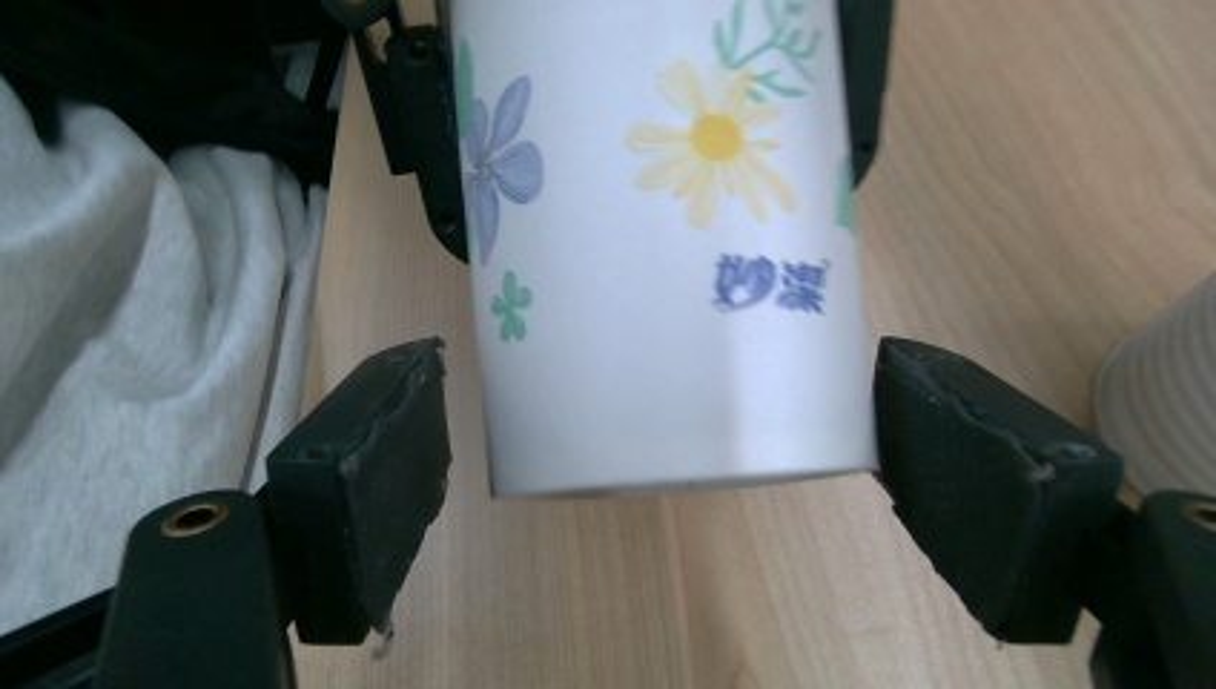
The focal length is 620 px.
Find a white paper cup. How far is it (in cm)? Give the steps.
Pixel: (672, 337)
Edge pixels: (472, 252), (852, 222)
Size in the image = √((852 − 472)² + (252 − 222)²) = 381 px
Physical size ≈ 5.4 cm
Depth = focal length × physical size / size in the image = 620 × 5.4 / 381 = 8.8 cm
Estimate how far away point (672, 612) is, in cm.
16.5
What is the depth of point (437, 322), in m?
0.217
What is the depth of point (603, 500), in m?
0.181
